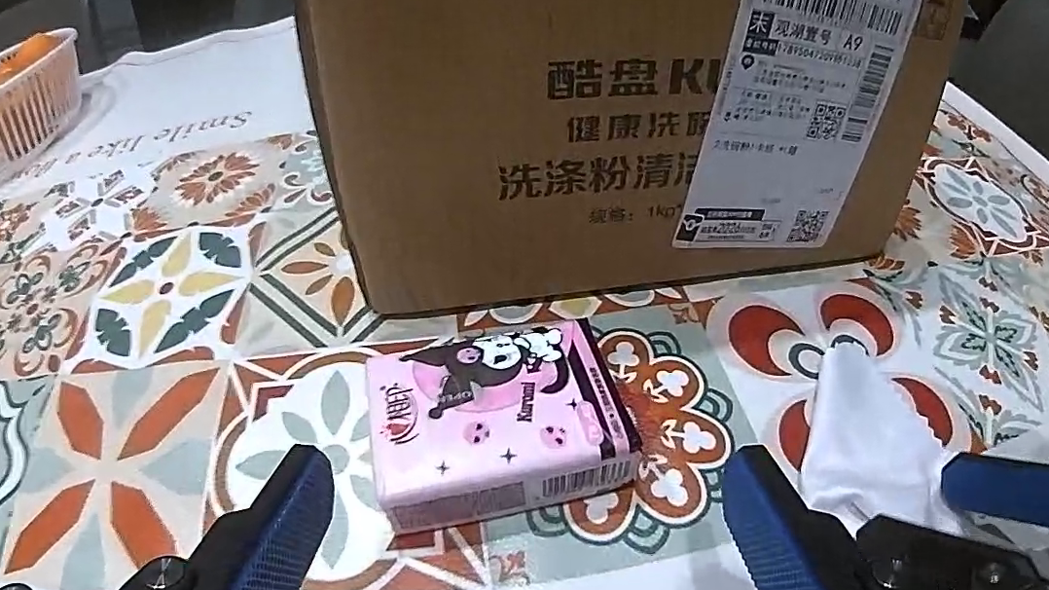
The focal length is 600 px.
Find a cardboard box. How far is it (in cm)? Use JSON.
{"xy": [515, 39], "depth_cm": 15.4}
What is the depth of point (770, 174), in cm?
20.1
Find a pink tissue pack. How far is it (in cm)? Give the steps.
Pixel: (493, 422)
Edges: (372, 450), (618, 396)
Size in the image = sqrt((618 - 372)^2 + (450 - 396)^2) = 252 px
True size: about 6.8 cm
Depth = focal length * true size / size in the image = 600 * 6.8 / 252 = 16.2 cm
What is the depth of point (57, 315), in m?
0.227
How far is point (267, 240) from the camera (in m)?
0.263
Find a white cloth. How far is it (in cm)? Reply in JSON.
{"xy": [872, 457], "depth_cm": 16.8}
